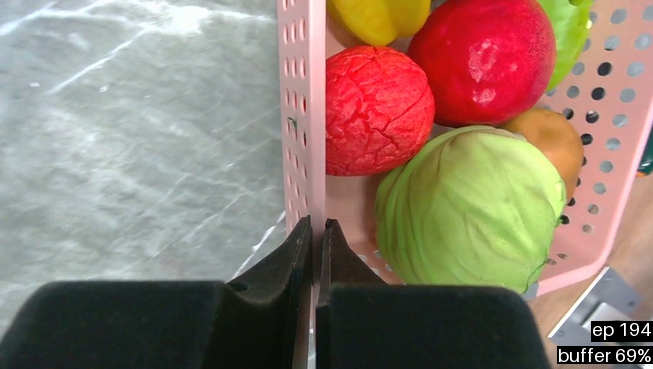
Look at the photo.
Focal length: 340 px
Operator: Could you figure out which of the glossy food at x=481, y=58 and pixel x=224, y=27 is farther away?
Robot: Pixel x=224, y=27
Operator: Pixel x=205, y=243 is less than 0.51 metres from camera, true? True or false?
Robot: True
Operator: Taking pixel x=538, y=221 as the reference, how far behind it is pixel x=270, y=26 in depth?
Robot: About 0.049 metres
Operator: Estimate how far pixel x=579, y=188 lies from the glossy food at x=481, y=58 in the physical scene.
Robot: About 0.127 metres
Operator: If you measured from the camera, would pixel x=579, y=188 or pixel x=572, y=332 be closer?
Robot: Pixel x=579, y=188
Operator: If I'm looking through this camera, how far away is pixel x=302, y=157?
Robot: About 0.144 metres
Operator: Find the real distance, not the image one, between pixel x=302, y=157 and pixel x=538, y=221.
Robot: About 0.104 metres
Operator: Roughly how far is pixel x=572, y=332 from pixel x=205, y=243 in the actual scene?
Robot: About 0.396 metres
